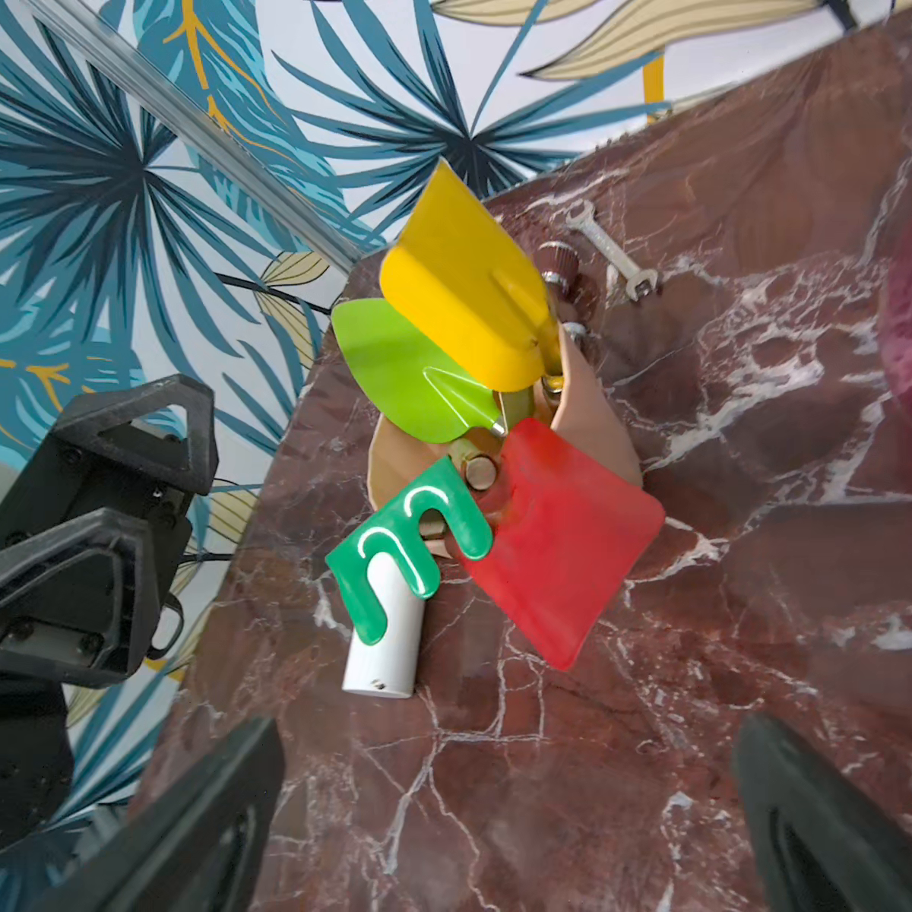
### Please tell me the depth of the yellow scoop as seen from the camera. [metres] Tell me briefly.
Around 0.201 meters.

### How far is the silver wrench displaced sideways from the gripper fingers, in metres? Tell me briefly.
Close to 0.101 meters right.

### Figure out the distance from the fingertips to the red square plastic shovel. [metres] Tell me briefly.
About 0.110 meters.

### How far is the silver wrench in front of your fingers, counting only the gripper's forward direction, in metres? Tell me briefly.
Around 0.343 meters forward.

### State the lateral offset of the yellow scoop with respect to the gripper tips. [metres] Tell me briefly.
0.020 meters left.

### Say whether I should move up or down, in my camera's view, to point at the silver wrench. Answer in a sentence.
Shift up.

